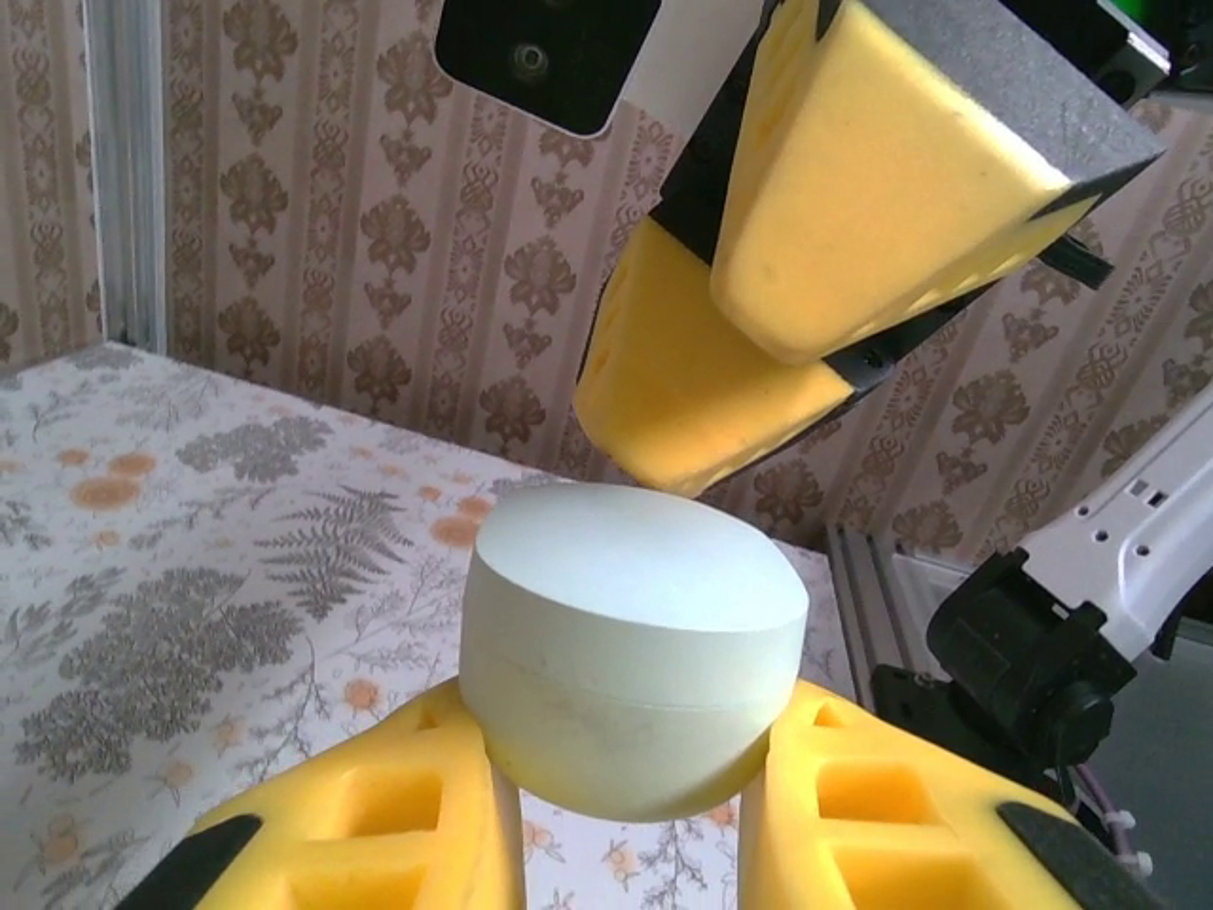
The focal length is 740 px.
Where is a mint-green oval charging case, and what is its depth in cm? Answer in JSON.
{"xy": [637, 643], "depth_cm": 6.7}
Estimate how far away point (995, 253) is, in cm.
9.1
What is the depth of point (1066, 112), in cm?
9.1
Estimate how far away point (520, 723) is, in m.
0.071
